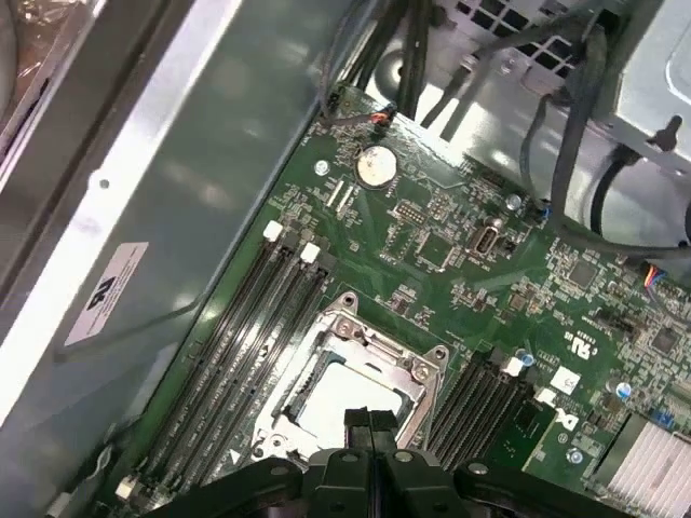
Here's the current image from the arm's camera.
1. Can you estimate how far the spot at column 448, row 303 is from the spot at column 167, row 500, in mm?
179 mm
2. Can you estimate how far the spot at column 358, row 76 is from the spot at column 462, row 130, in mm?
65 mm
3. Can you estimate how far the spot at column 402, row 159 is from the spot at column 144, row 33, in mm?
165 mm
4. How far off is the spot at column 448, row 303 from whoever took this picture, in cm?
22.7 cm
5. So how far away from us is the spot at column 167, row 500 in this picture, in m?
0.219 m
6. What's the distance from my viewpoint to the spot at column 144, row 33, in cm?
7.2 cm
